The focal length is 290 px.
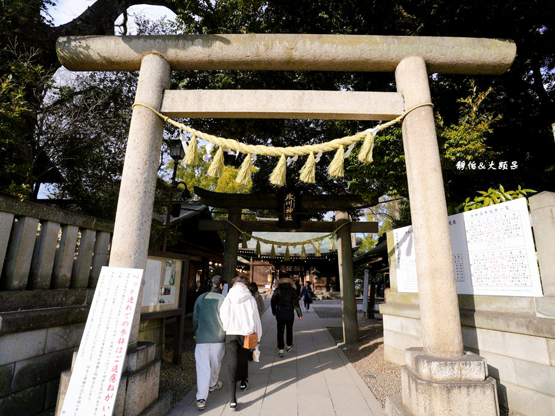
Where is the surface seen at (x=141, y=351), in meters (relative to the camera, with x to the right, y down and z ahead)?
(-1.62, 1.71, 3.54)

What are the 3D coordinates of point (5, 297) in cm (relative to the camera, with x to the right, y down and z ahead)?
(-309, 102, 344)

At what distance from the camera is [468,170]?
572 cm

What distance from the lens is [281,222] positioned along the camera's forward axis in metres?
8.74

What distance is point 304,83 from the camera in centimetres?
693

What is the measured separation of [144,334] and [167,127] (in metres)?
5.33

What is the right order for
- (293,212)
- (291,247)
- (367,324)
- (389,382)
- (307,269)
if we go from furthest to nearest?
(307,269) > (291,247) > (367,324) > (293,212) > (389,382)

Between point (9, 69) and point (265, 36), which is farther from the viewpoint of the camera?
point (9, 69)

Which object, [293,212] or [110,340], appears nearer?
[110,340]

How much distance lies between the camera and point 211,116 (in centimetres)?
433

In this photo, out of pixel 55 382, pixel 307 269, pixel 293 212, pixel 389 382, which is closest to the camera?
pixel 55 382

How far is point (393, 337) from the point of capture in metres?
5.91

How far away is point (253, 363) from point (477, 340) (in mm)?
4313

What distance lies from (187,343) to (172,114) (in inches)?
247

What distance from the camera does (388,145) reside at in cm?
573

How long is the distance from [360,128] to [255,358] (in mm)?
5404

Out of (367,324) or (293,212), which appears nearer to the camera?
(293,212)

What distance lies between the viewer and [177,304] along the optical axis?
6113 millimetres

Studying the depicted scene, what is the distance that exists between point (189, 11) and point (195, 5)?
30cm

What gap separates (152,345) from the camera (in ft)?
12.6

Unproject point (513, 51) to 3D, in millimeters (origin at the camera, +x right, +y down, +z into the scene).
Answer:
(3558, -2362, 4232)

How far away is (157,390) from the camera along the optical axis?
373 cm

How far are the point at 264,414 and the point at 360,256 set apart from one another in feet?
27.6
